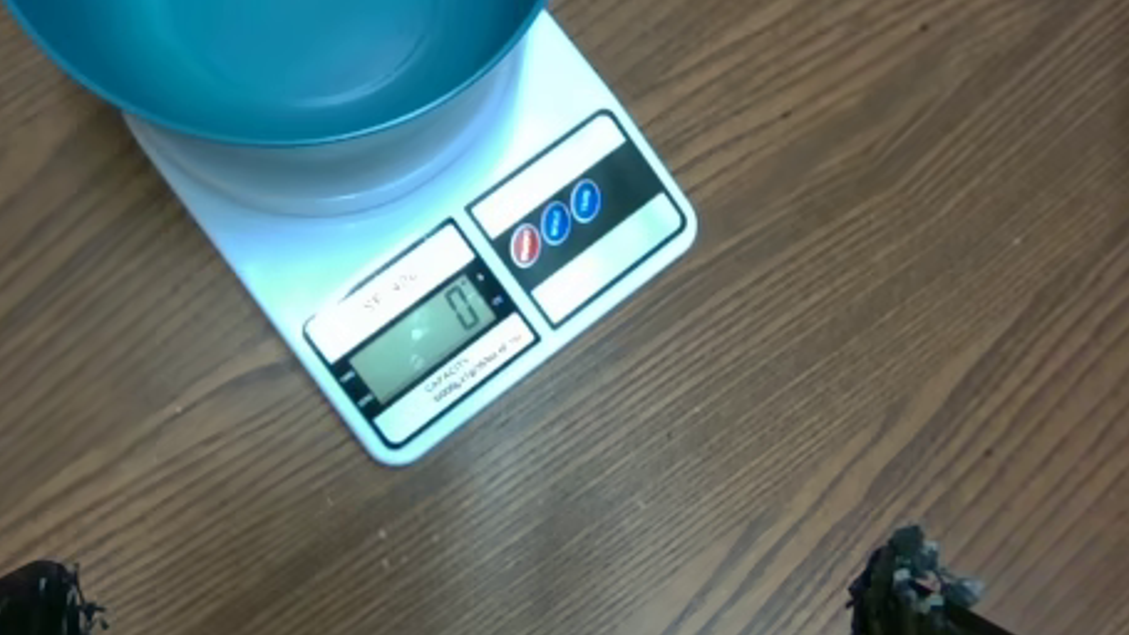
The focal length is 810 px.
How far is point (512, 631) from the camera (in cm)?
29.5
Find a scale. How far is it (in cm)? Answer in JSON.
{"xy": [437, 244], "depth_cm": 29.0}
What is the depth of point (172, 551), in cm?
28.8
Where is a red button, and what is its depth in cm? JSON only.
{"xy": [527, 236], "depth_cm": 29.6}
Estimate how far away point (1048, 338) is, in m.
0.329
